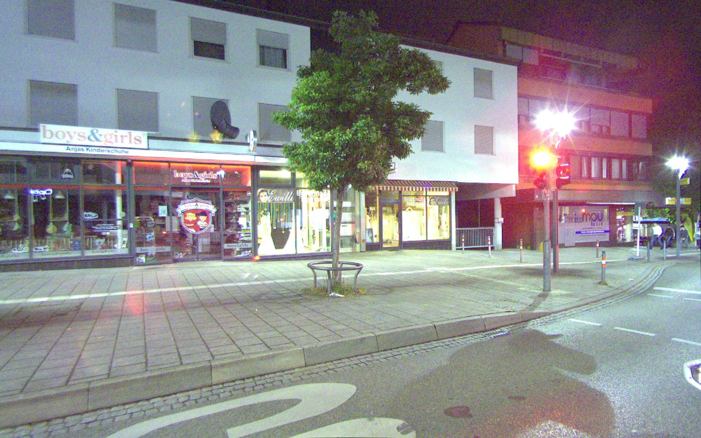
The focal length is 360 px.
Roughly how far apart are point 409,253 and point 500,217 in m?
9.23

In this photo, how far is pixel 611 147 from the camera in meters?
24.9

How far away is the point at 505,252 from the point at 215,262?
1323 centimetres

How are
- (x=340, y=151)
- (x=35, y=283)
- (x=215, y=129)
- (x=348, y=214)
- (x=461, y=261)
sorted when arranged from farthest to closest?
(x=348, y=214), (x=461, y=261), (x=215, y=129), (x=35, y=283), (x=340, y=151)

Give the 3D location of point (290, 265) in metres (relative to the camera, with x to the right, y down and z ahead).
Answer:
(-1.84, 1.25, 10.50)

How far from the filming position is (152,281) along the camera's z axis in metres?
7.87

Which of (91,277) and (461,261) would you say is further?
(461,261)

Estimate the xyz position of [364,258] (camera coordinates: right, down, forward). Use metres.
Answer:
(0.41, 1.25, 12.53)

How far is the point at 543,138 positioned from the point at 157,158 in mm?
10510

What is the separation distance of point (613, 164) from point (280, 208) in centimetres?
2439

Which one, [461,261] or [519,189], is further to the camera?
[519,189]

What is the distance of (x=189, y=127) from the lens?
13.9 metres

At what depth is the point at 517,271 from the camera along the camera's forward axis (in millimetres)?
11096

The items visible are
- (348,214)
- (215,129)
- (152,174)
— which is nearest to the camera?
(215,129)

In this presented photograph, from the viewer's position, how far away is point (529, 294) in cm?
775

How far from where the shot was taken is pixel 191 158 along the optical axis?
10987mm

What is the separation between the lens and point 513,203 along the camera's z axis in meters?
22.3

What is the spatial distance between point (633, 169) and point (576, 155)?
5953mm

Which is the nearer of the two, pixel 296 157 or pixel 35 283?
pixel 296 157

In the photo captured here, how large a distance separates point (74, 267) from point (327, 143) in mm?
7860

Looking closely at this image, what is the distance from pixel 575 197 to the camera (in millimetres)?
20689

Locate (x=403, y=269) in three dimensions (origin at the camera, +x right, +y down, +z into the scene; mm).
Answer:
(1506, 1376, 10763)

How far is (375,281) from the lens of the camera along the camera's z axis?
858 cm
